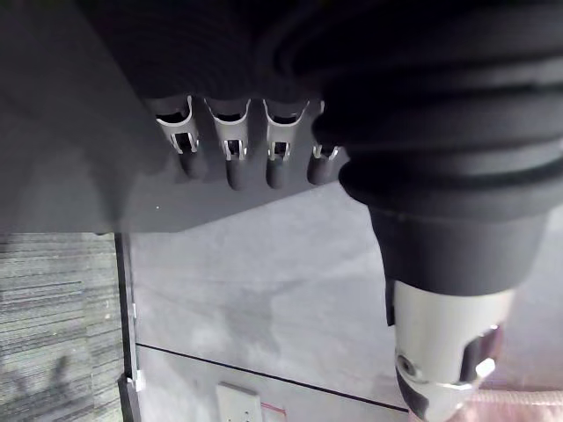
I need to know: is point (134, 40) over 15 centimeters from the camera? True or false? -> false
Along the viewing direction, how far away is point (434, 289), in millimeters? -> 71 millimeters
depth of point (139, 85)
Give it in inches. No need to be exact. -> 3 inches
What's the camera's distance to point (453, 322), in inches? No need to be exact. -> 3 inches
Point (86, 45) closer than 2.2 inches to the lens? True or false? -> false
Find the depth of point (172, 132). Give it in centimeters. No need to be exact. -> 12 centimeters
